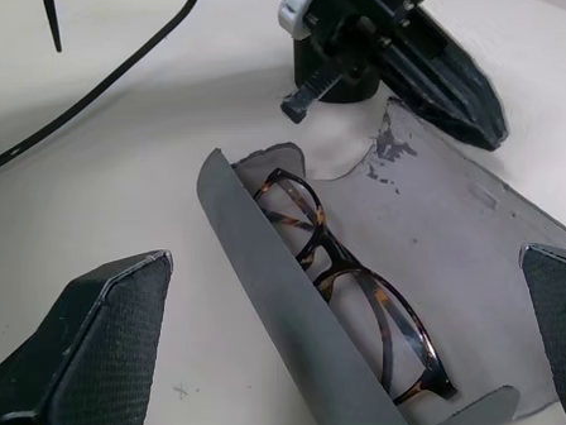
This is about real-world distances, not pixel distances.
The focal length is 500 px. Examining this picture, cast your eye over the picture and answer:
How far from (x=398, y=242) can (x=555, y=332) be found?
143mm

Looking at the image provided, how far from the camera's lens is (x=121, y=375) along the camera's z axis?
2.93 inches

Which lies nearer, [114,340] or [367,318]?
[114,340]

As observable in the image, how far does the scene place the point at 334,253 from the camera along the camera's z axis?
0.671ft

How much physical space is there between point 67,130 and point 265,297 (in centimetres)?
19.1

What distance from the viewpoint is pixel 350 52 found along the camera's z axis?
0.24 m

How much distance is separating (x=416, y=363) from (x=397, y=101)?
0.514 ft

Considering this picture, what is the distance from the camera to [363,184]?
256mm

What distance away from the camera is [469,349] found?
0.19 metres

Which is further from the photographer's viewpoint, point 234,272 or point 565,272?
point 234,272

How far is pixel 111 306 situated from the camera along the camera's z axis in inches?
2.84

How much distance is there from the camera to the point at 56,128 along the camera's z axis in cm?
30.3

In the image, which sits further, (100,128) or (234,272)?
(100,128)

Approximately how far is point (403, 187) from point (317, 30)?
85mm

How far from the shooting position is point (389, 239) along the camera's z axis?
9.11 inches

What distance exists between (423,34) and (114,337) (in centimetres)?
21.8

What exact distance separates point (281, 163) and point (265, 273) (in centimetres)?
7.2

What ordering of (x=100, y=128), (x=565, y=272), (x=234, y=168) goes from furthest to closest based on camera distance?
(x=100, y=128), (x=234, y=168), (x=565, y=272)

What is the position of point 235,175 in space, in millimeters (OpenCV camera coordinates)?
(-20, -16, 215)

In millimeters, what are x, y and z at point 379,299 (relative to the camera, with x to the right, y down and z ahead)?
(37, 33, 188)

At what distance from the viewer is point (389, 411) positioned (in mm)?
132

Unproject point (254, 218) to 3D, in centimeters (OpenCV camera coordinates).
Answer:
(-1.1, 0.2, 19.8)

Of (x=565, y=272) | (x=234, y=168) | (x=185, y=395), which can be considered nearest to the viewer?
(x=565, y=272)
